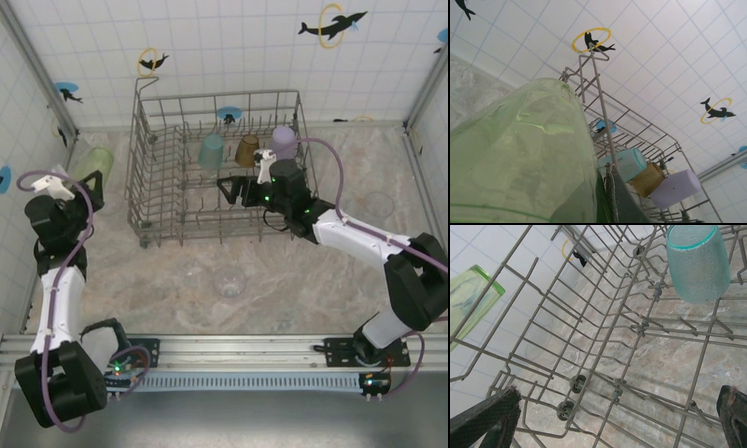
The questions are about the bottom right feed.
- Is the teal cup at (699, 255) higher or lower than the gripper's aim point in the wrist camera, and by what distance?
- 4.3 cm up.
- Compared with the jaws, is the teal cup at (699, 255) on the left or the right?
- Right.
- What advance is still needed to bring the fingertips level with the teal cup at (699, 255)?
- Roughly 16.0 cm.
